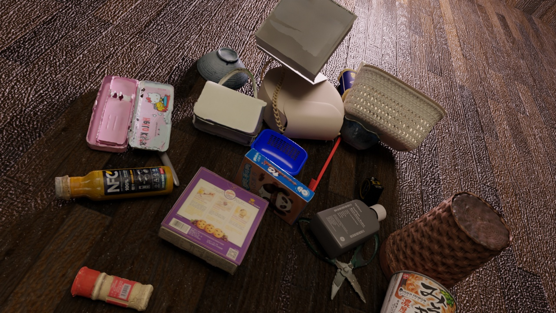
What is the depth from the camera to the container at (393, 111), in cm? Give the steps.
Opposite edges: (355, 74), (445, 115)
Physical size across the line of sight ≈ 25.3 cm
Size in pixels = √((445 − 355)² + (115 − 74)²) = 99 px
Focal length ≈ 400 px
Depth = focal length × physical size / size in pixels = 400 × 25.3 / 99 = 102.2 cm
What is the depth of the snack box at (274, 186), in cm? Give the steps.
Opposite edges: (240, 164), (303, 209)
Physical size across the line of sight ≈ 15.3 cm
Size in pixels = √((303 − 240)² + (209 − 164)²) = 77 px
Depth = focal length × physical size / size in pixels = 400 × 15.3 / 77 = 79.5 cm
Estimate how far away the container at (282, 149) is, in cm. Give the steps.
Opposite edges: (258, 134), (303, 165)
Physical size across the line of sight ≈ 11.8 cm
Size in pixels = √((303 − 258)² + (165 − 134)²) = 55 px
Depth = focal length × physical size / size in pixels = 400 × 11.8 / 55 = 85.8 cm
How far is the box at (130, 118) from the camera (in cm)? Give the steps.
Opposite edges: (91, 113), (172, 113)
Physical size across the line of sight ≈ 16.4 cm
Size in pixels = 172 − 91 = 81 px
Depth = focal length × physical size / size in pixels = 400 × 16.4 / 81 = 81.0 cm
